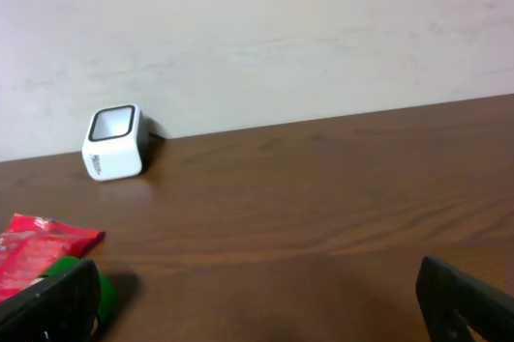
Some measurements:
Side offset from my fingertips to the white cube scanner seen at 114,149?
Answer: Estimate: 21.8 centimeters left.
The package seen at 39,240 is on the left or the right of the end effector?
Answer: I'm going with left.
The package seen at 39,240: still ahead of the fingertips after they advance 9 centimeters in the direction they face? (yes/no)
Answer: Yes.
Moving forward 20 centimeters along where it's aimed, does the hand stay short of the white cube scanner seen at 114,149? (yes/no)
Answer: Yes.
